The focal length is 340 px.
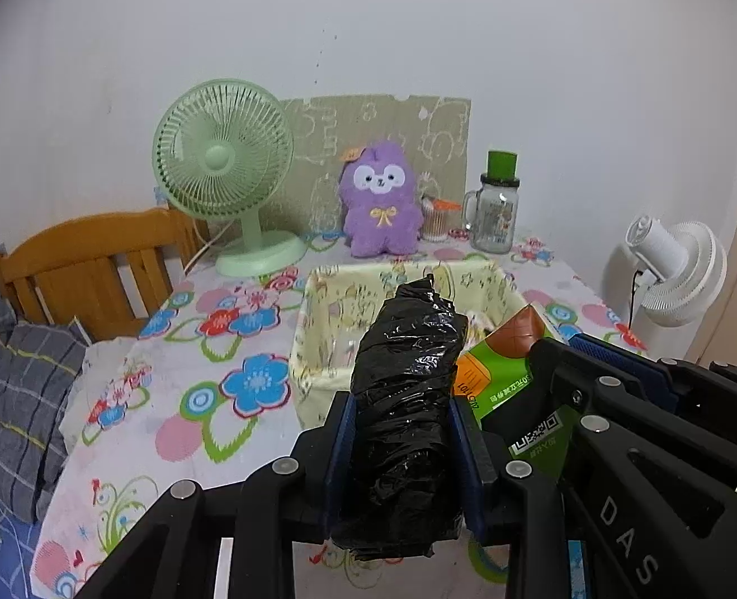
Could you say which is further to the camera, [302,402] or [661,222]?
[661,222]

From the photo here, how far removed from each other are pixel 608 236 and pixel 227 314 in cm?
89.8

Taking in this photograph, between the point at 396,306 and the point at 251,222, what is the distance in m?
0.515

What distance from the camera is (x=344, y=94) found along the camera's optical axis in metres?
0.585

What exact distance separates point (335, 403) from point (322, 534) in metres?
0.049

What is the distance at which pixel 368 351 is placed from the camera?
0.133 meters

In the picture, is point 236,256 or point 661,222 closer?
point 236,256

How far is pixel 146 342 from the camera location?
16.37 inches

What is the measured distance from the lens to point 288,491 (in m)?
0.069

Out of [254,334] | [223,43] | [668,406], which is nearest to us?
[668,406]

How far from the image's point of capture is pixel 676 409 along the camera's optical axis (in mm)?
74

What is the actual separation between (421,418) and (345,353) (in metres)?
0.244

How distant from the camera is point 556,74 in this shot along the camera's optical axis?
21.46 inches

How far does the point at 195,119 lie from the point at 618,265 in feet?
3.396

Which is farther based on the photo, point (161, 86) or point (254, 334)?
point (161, 86)

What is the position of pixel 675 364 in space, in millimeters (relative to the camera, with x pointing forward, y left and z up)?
(85, -109, -22)

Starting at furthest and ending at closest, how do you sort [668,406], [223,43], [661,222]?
[661,222] > [223,43] > [668,406]

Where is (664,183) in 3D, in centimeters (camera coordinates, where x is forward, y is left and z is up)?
(65.4, -81.4, 34.0)

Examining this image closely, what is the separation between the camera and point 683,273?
548mm

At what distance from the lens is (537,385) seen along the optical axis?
0.120m

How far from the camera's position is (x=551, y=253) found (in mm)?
613

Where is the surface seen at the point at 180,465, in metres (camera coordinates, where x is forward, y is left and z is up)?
(0.257, 0.177, -0.150)

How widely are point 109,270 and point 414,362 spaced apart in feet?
2.994
